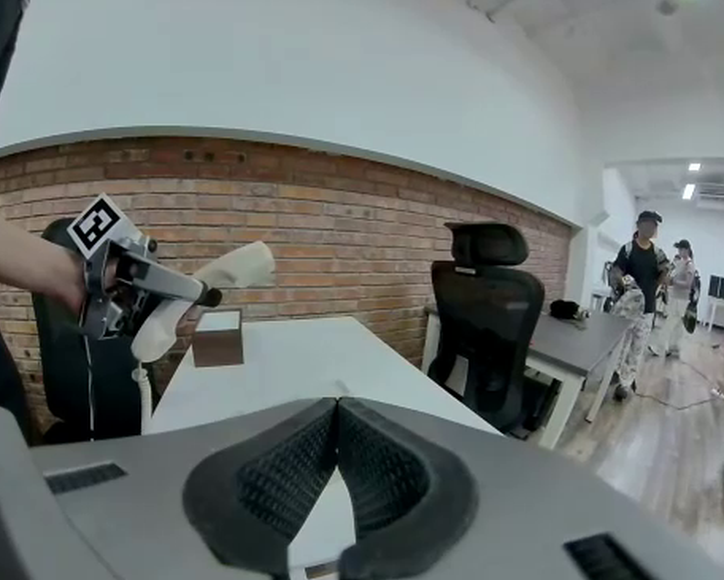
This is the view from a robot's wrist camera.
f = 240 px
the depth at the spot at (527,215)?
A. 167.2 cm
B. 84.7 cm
A
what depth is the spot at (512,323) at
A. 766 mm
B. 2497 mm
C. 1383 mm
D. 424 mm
A
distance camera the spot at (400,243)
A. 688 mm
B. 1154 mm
B
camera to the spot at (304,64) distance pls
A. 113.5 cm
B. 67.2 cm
B
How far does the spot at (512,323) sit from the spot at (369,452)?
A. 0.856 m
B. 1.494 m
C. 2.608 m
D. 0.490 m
A
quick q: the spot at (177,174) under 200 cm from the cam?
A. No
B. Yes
B
